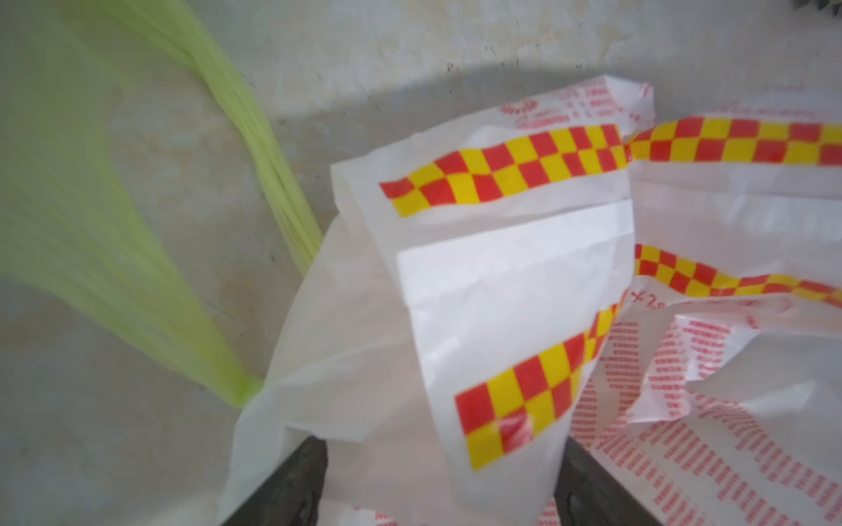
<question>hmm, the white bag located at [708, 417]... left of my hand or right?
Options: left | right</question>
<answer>right</answer>
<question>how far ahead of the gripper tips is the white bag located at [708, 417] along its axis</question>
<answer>0.025 m</answer>
